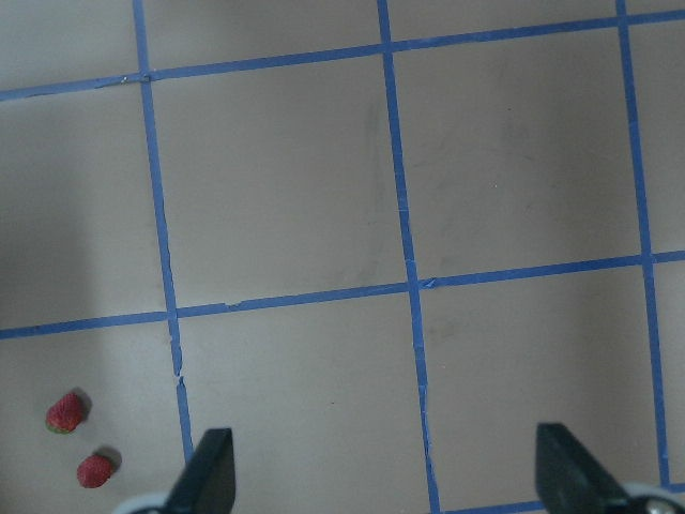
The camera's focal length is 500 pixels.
Q1. From the surface at 199,223, how far is the surface at 204,166 (centimetres)? Tell me briefly.
A1. Close to 6 centimeters.

Q2. how far away is the surface at 13,31 from the camera in this shot
I need it in centimetres. Tell me briefly.
A2. The surface at 13,31 sits about 49 centimeters away.

Q3. Tell me the distance from the camera to the surface at 275,422. I need it in centimetres. Tell me briefly.
A3. Looks like 50 centimeters.

Q4. Based on this photo, what's the distance between the surface at 13,31 and the surface at 652,141 (centimetres)? Tell me briefly.
A4. About 64 centimeters.

